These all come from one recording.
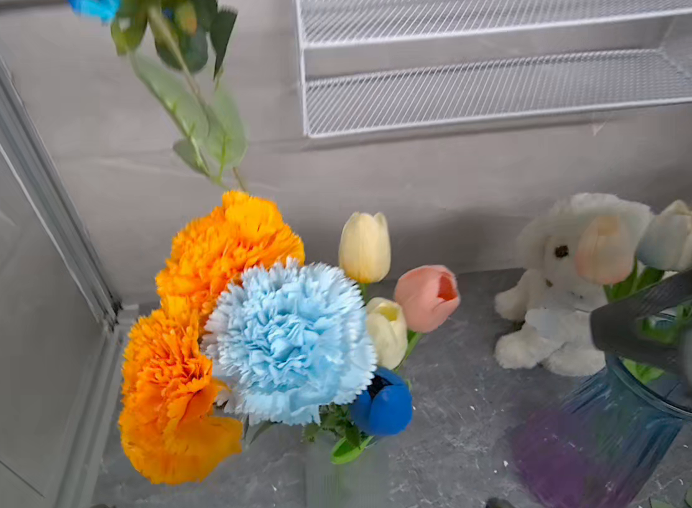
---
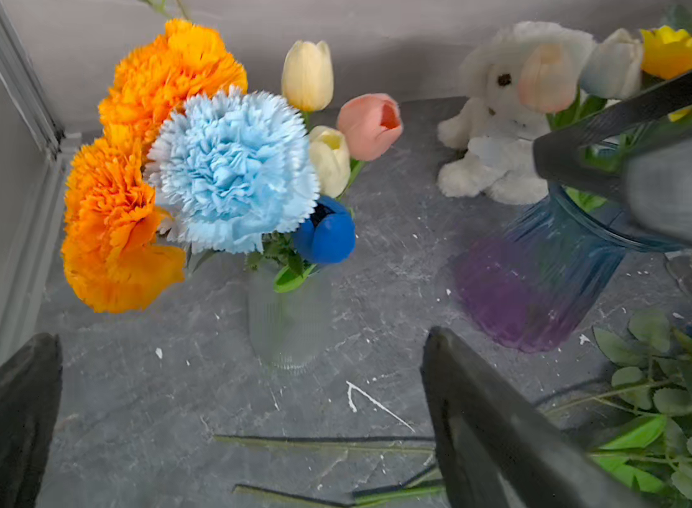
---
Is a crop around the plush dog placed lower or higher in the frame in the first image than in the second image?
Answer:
Lower.
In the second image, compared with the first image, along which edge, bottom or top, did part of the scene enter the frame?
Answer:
Bottom.
